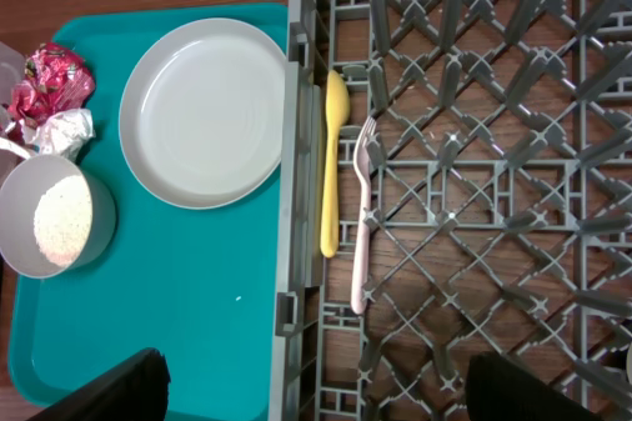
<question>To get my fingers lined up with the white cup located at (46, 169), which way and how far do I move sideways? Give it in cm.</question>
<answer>Left: 27.8cm.</answer>
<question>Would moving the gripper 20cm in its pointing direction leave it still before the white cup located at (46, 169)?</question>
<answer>Yes.</answer>
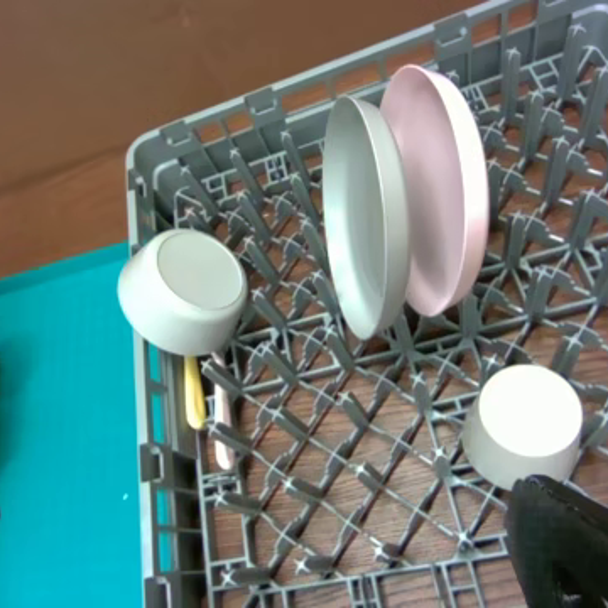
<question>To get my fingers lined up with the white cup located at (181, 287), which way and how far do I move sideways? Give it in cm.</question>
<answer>Left: 5.9cm.</answer>
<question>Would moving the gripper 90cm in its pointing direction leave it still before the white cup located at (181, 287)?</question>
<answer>No.</answer>
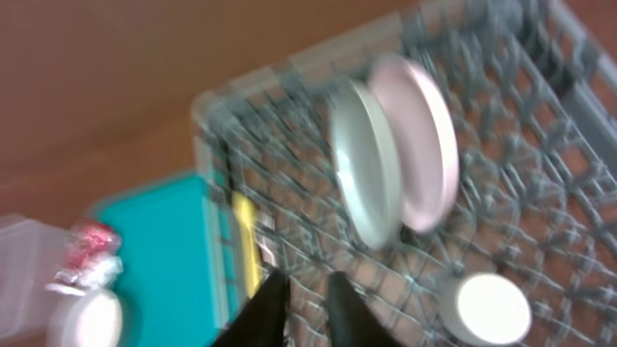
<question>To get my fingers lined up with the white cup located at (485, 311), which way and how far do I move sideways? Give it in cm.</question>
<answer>Right: 15.5cm.</answer>
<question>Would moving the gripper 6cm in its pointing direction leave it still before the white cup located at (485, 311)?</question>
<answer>Yes.</answer>
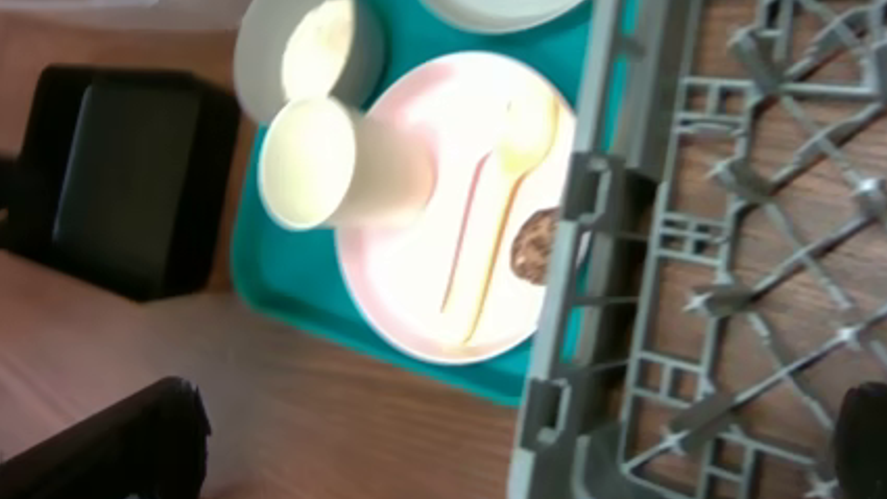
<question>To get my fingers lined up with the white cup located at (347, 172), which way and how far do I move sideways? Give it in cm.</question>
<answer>Left: 9.6cm.</answer>
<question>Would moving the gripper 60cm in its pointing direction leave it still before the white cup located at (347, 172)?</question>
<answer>No.</answer>
